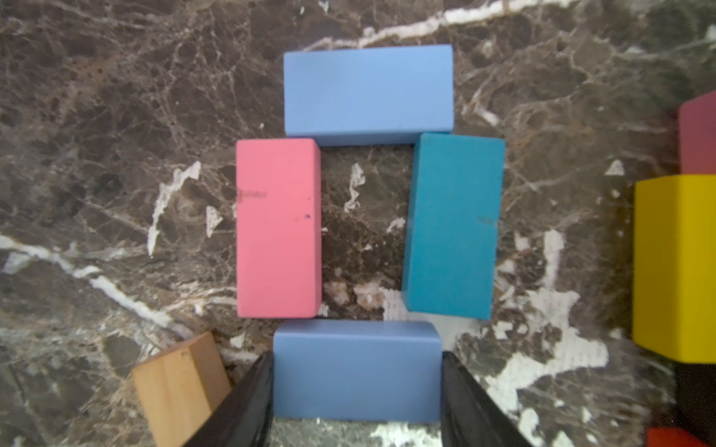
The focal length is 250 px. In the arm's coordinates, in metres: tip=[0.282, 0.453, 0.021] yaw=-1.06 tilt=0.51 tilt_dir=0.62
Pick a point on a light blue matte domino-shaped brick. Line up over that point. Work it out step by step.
Light blue matte domino-shaped brick: at (357, 369)
Where the gripper would land: (356, 367)
Offset right in the image ≈ 0.000 m
Offset up in the image ≈ 0.002 m
Image right, in the arm's axes = (cos(yaw), sin(yaw)) = (cos(-1.06), sin(-1.06)) = (0.489, -0.872)
Image up, in the arm's axes = (-sin(yaw), cos(yaw)) = (0.872, 0.489)
Move = offset right × image right + offset up × image up = 0.000 × (0.489, -0.872) + 0.002 × (0.872, 0.489) = (0.002, 0.001) m
New position = tip + move = (0.282, 0.453) + (0.002, 0.001) = (0.284, 0.454) m
Length of the move = √(0.002² + 0.001²) = 0.002 m
Lined up before moving (within 0.02 m)? 0.002 < 0.02, so yes
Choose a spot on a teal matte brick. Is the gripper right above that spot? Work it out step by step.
Teal matte brick: at (453, 226)
Where the gripper would land: (356, 367)
Offset right in the image ≈ 0.034 m
Offset up in the image ≈ 0.050 m
Image right, in the arm's axes = (cos(yaw), sin(yaw)) = (cos(-1.06), sin(-1.06)) = (0.489, -0.872)
Image up, in the arm's axes = (-sin(yaw), cos(yaw)) = (0.872, 0.489)
Move = offset right × image right + offset up × image up = 0.034 × (0.489, -0.872) + 0.050 × (0.872, 0.489) = (0.060, -0.005) m
New position = tip + move = (0.282, 0.453) + (0.060, -0.005) = (0.342, 0.448) m
Length of the move = √(0.060² + (-0.005)²) = 0.060 m
Lined up (within 0.02 m)? 0.060 ≥ 0.02, so no
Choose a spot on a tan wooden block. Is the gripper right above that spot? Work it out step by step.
Tan wooden block: at (178, 383)
Where the gripper would land: (356, 367)
Offset right in the image ≈ -0.066 m
Offset up in the image ≈ -0.005 m
Image right, in the arm's axes = (cos(yaw), sin(yaw)) = (cos(-1.06), sin(-1.06)) = (0.489, -0.872)
Image up, in the arm's axes = (-sin(yaw), cos(yaw)) = (0.872, 0.489)
Move = offset right × image right + offset up × image up = -0.066 × (0.489, -0.872) + (-0.005) × (0.872, 0.489) = (-0.037, 0.055) m
New position = tip + move = (0.282, 0.453) + (-0.037, 0.055) = (0.245, 0.508) m
Length of the move = √((-0.037)² + 0.055²) = 0.066 m
Lined up (within 0.02 m)? 0.066 ≥ 0.02, so no
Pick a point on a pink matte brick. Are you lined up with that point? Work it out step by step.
Pink matte brick: at (277, 228)
Where the gripper would land: (356, 367)
Offset right in the image ≈ -0.029 m
Offset up in the image ≈ 0.049 m
Image right, in the arm's axes = (cos(yaw), sin(yaw)) = (cos(-1.06), sin(-1.06)) = (0.489, -0.872)
Image up, in the arm's axes = (-sin(yaw), cos(yaw)) = (0.872, 0.489)
Move = offset right × image right + offset up × image up = -0.029 × (0.489, -0.872) + 0.049 × (0.872, 0.489) = (0.029, 0.049) m
New position = tip + move = (0.282, 0.453) + (0.029, 0.049) = (0.311, 0.502) m
Length of the move = √(0.029² + 0.049²) = 0.057 m
Lined up (within 0.02 m)? 0.057 ≥ 0.02, so no
